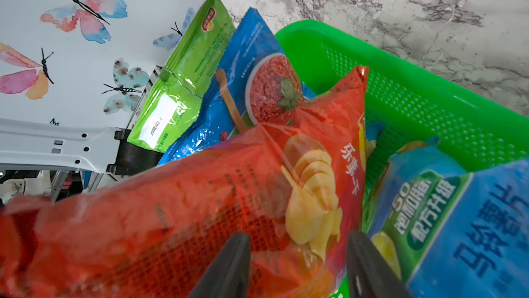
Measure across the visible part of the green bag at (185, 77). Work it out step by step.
True size ≈ 15.7 cm
Opposite edges: (151, 149), (222, 3)
Size in pixels = √((222 - 151)² + (149 - 3)²) = 162 px
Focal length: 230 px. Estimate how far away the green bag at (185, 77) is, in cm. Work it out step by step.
Depth = focal length · true size / size in pixels = 230 · 15.7 / 162 = 22.3 cm
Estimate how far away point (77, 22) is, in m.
0.503
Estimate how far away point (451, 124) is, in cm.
21.1
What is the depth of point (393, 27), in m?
0.319
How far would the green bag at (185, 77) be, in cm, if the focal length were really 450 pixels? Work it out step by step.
Depth = focal length · true size / size in pixels = 450 · 15.7 / 162 = 43.6 cm
